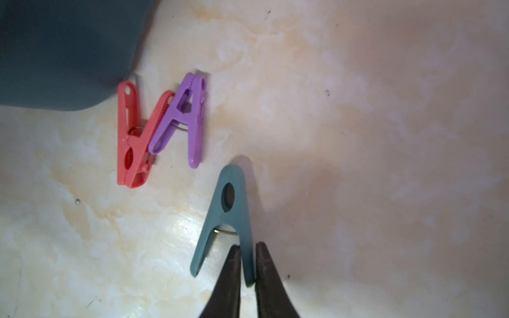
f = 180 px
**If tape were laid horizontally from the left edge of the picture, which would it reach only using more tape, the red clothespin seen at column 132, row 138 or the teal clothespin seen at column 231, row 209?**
the teal clothespin

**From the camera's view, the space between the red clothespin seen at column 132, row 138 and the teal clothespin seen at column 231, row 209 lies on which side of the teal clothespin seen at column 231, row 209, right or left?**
left

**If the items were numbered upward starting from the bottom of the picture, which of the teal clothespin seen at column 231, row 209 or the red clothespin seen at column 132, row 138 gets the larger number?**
the red clothespin

